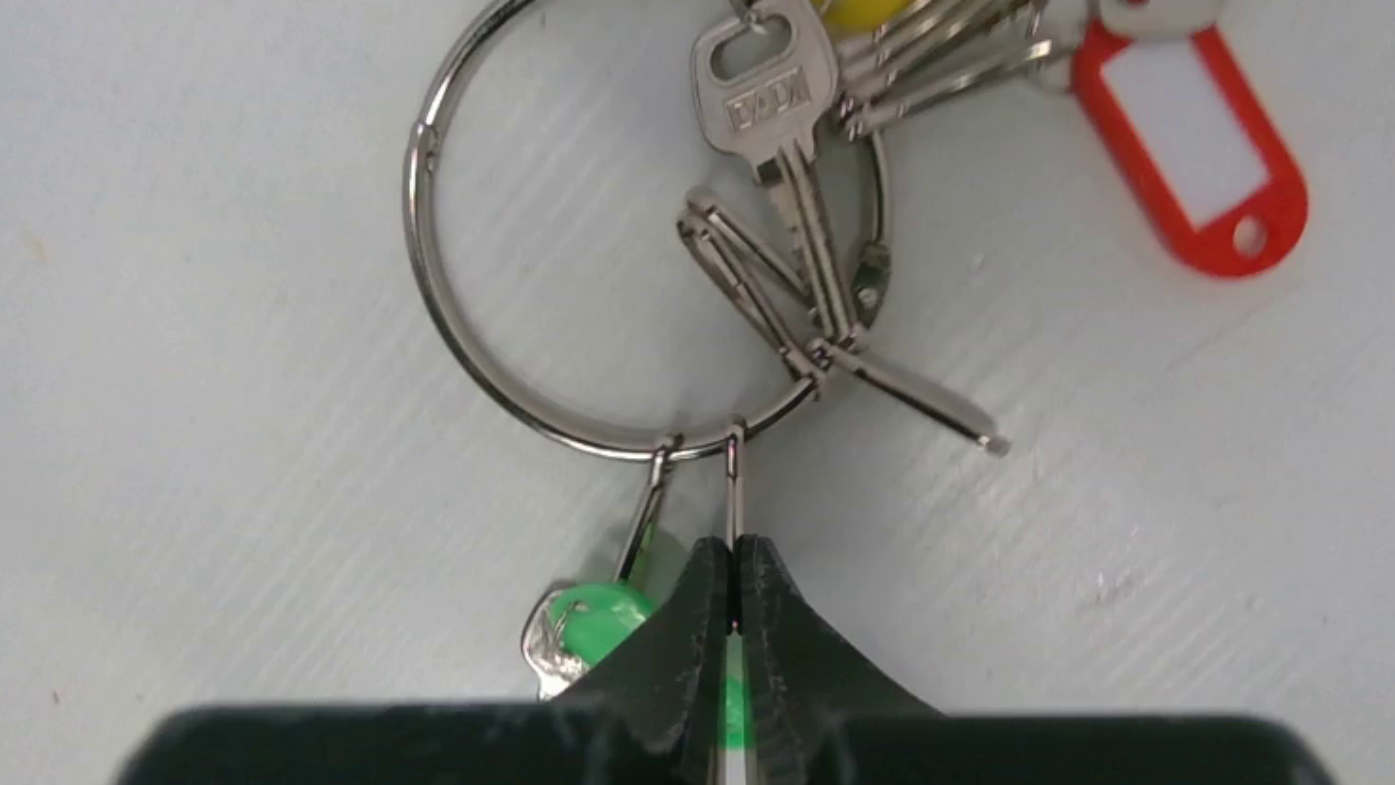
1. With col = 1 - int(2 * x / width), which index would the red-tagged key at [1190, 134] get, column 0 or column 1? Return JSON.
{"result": "column 0"}
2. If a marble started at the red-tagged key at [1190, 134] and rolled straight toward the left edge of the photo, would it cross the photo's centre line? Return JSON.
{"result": "yes"}
